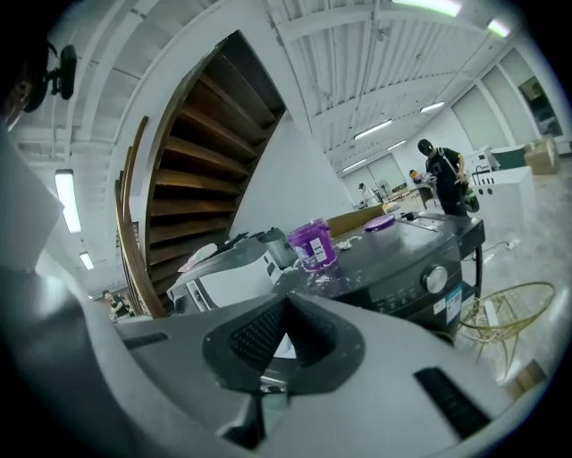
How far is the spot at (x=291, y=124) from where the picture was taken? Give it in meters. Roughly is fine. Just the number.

1.58

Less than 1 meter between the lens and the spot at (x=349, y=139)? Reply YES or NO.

NO.

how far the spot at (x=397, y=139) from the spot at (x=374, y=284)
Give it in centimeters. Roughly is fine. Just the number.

578

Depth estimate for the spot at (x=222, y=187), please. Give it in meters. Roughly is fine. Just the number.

1.47

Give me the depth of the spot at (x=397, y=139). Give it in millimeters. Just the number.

3399

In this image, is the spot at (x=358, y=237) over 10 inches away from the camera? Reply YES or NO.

YES.

